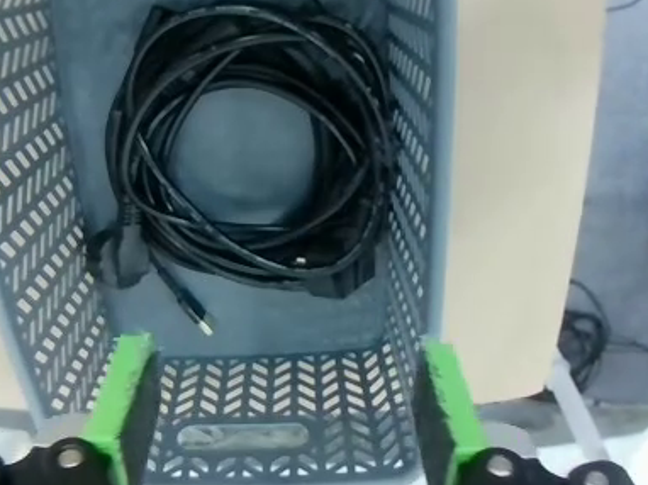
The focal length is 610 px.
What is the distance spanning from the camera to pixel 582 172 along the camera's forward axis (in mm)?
390

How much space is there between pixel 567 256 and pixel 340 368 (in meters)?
0.18

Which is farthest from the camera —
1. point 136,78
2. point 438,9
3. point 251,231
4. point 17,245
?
point 251,231

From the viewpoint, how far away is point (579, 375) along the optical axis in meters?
1.55

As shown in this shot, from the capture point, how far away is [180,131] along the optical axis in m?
0.37

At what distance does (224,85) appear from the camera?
331mm

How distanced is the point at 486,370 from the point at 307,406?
0.15 meters

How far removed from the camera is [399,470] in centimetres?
35.1

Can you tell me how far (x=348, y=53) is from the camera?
0.34 m

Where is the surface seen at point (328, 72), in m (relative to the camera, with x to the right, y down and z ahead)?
(0.002, -0.097, 0.342)

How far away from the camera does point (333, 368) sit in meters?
0.43

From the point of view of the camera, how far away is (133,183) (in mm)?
355

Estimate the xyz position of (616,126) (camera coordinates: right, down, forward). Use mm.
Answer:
(651, -252, 1253)

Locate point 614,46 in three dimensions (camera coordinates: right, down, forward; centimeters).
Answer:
(62.1, -41.1, 117.1)

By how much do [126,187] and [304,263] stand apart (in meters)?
0.12

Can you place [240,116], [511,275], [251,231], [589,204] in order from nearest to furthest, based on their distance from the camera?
[240,116] → [251,231] → [511,275] → [589,204]

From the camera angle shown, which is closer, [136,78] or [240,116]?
[136,78]

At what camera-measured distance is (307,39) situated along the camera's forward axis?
12.52 inches

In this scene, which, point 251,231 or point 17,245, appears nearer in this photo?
point 17,245

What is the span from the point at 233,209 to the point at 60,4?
0.17 metres

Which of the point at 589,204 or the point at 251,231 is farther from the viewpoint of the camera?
the point at 589,204

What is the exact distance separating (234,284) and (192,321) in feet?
0.15

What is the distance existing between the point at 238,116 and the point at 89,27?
0.11m
